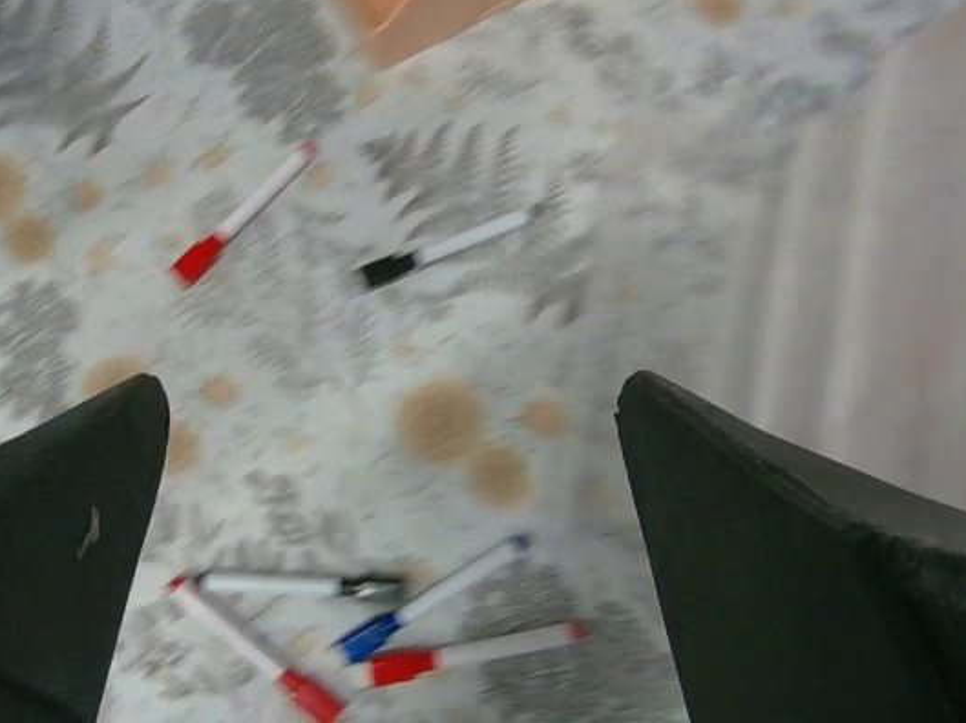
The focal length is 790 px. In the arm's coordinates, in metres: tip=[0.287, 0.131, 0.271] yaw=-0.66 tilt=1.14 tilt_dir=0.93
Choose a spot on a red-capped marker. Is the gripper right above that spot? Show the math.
Red-capped marker: pixel (397, 667)
Going straight down, the gripper lands at: (421, 465)
Gap right in the image ≈ -0.013 m
Gap up in the image ≈ -0.095 m
Image right, in the arm's axes = (cos(yaw), sin(yaw)) = (cos(-0.66), sin(-0.66)) = (0.790, -0.613)
Image up, in the arm's axes = (-sin(yaw), cos(yaw)) = (0.613, 0.790)
Move = gap right · image right + gap up · image up = -0.013 · (0.790, -0.613) + (-0.095) · (0.613, 0.790) = (-0.069, -0.067) m
Target = tip + move = (0.287, 0.131) + (-0.069, -0.067) = (0.218, 0.064) m
Distance to move = √((-0.069)² + (-0.067)²) = 0.096 m
Lined up (within 0.02 m)? 0.096 ≥ 0.02, so no
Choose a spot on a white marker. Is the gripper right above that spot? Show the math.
White marker: pixel (397, 265)
Going straight down, the gripper lands at: (421, 465)
Gap right in the image ≈ -0.012 m
Gap up in the image ≈ 0.106 m
Image right, in the arm's axes = (cos(yaw), sin(yaw)) = (cos(-0.66), sin(-0.66)) = (0.790, -0.613)
Image up, in the arm's axes = (-sin(yaw), cos(yaw)) = (0.613, 0.790)
Move = gap right · image right + gap up · image up = -0.012 · (0.790, -0.613) + 0.106 · (0.613, 0.790) = (0.055, 0.091) m
Target = tip + move = (0.287, 0.131) + (0.055, 0.091) = (0.342, 0.222) m
Distance to move = √(0.055² + 0.091²) = 0.106 m
Lined up (within 0.02 m)? 0.106 ≥ 0.02, so no
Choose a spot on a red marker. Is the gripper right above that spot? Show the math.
Red marker: pixel (203, 252)
Going straight down, the gripper lands at: (421, 465)
Gap right in the image ≈ -0.117 m
Gap up in the image ≈ 0.115 m
Image right, in the arm's axes = (cos(yaw), sin(yaw)) = (cos(-0.66), sin(-0.66)) = (0.790, -0.613)
Image up, in the arm's axes = (-sin(yaw), cos(yaw)) = (0.613, 0.790)
Move = gap right · image right + gap up · image up = -0.117 · (0.790, -0.613) + 0.115 · (0.613, 0.790) = (-0.022, 0.163) m
Target = tip + move = (0.287, 0.131) + (-0.022, 0.163) = (0.265, 0.294) m
Distance to move = √((-0.022)² + 0.163²) = 0.164 m
Lined up (within 0.02 m)? 0.164 ≥ 0.02, so no
